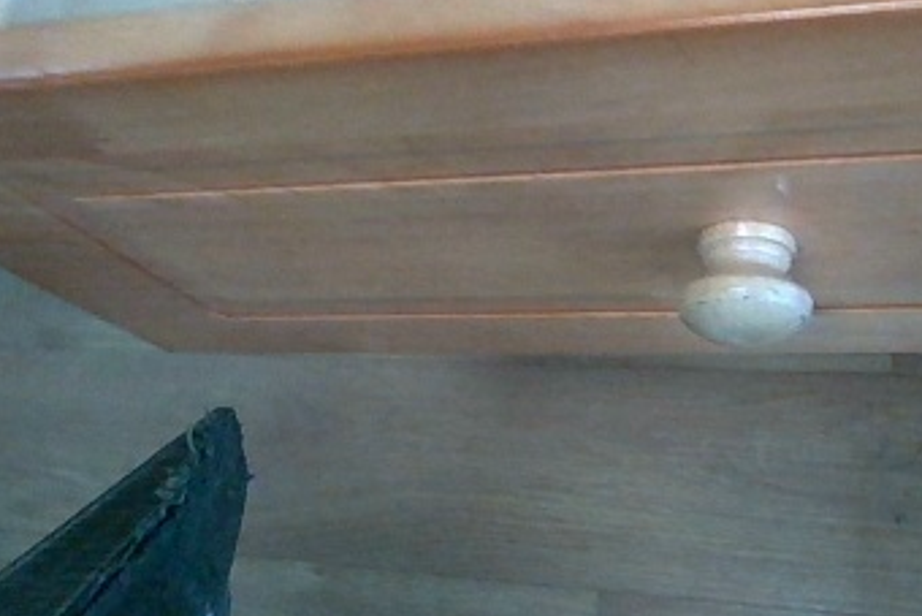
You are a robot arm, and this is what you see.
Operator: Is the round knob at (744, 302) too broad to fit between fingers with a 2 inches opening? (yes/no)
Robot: No.
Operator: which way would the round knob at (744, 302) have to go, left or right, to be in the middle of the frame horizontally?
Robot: left
